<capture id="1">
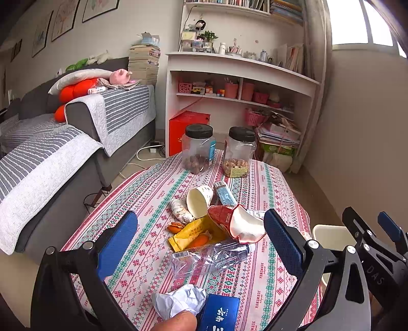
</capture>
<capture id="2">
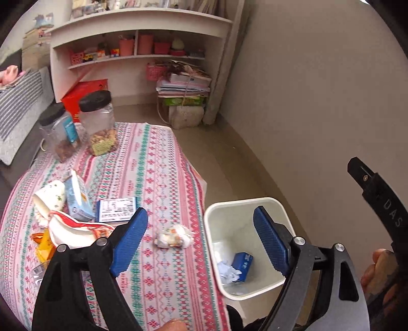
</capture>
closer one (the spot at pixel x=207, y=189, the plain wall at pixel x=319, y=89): plain wall at pixel x=319, y=89
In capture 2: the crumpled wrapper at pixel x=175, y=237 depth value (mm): 258
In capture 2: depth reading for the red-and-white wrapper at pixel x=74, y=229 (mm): 167
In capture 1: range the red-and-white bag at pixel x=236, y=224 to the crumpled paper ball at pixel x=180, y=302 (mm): 180
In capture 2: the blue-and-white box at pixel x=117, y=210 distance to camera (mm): 282
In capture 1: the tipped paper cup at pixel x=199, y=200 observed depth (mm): 375
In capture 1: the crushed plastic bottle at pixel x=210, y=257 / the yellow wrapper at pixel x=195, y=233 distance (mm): 82
